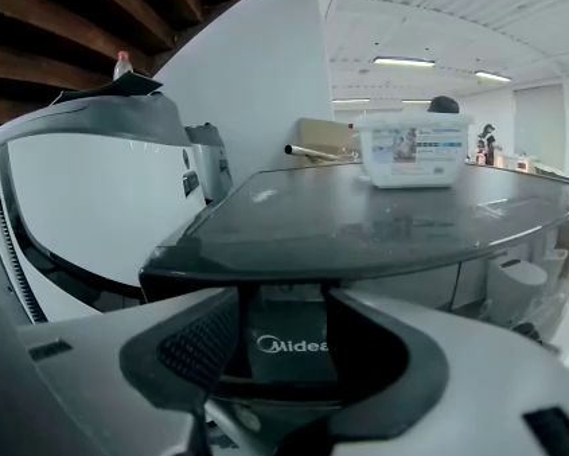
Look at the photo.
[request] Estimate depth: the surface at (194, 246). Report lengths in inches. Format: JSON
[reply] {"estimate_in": 5.9}
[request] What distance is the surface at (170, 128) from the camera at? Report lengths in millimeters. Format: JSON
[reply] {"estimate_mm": 399}
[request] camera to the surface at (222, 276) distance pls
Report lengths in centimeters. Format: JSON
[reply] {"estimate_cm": 11.7}
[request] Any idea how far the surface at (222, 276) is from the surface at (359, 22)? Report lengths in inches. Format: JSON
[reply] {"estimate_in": 130.7}
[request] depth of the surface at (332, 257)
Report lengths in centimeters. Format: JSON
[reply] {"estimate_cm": 12.1}
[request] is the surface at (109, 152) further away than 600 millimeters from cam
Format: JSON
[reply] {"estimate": false}
